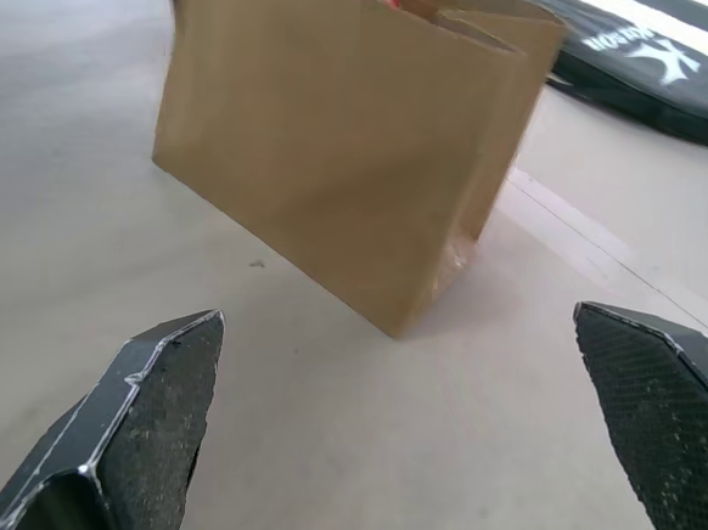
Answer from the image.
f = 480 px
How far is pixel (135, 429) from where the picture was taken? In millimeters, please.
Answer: It's 64 millimeters away.
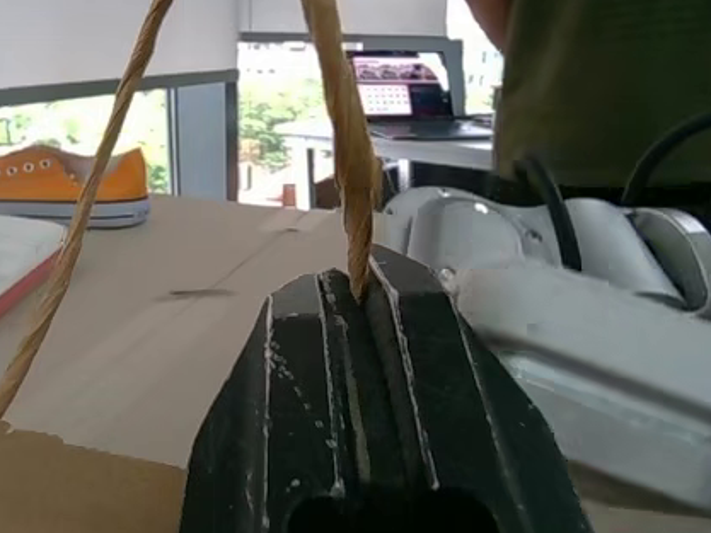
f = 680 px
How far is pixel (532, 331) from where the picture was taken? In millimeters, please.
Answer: It's 99 millimeters away.
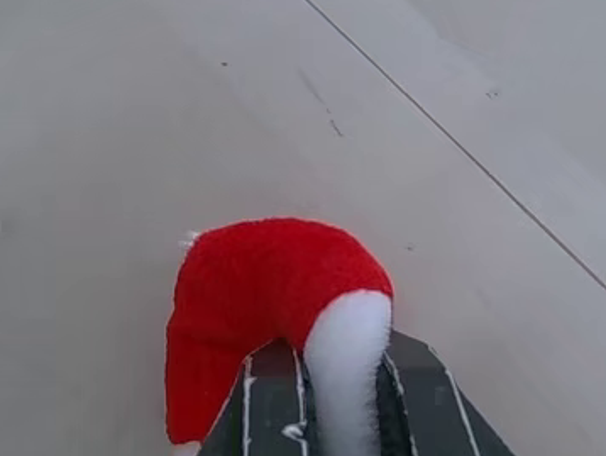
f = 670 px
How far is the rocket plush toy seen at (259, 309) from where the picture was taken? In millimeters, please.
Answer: It's 91 millimeters away.
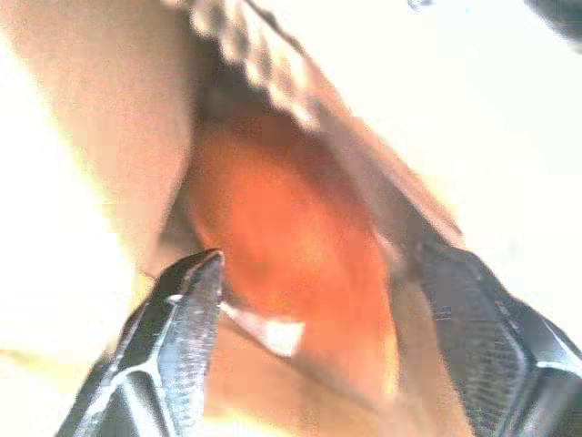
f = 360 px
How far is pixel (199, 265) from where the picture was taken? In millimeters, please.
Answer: It's 84 millimeters away.
